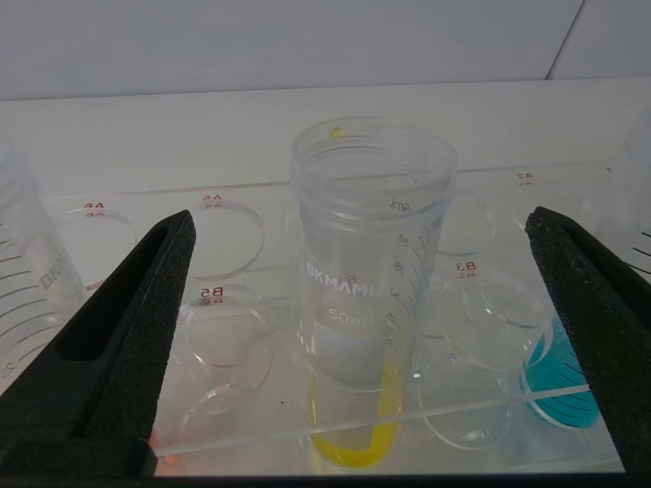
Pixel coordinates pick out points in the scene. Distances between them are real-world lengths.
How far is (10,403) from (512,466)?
0.162 meters

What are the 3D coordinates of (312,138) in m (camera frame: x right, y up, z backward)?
(-0.007, 0.065, -0.268)

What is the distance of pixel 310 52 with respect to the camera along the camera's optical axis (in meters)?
0.284

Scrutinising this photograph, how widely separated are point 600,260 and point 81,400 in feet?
0.342

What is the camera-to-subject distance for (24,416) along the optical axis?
6.3 cm

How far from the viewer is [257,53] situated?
0.280 meters

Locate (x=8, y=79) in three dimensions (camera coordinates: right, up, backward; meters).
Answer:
(-0.197, 0.103, -0.271)

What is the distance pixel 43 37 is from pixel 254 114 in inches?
5.06

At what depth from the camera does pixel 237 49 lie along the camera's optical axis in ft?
0.905

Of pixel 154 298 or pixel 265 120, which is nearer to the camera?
pixel 154 298

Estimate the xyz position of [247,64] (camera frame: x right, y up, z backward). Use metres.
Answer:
(-0.050, 0.117, -0.284)

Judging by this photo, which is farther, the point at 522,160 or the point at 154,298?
the point at 522,160

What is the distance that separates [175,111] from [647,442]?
284 millimetres

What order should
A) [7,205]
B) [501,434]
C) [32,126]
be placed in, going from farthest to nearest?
[32,126] → [7,205] → [501,434]

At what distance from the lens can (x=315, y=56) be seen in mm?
286

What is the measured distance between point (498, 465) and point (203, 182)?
0.640 feet

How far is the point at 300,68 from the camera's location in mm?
291

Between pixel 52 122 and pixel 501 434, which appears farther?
pixel 52 122

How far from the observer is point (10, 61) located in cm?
26.2

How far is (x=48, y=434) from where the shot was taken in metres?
0.061

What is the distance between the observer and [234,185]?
0.244 meters

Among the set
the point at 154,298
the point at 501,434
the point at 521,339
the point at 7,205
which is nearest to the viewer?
the point at 154,298

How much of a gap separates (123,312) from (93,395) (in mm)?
21
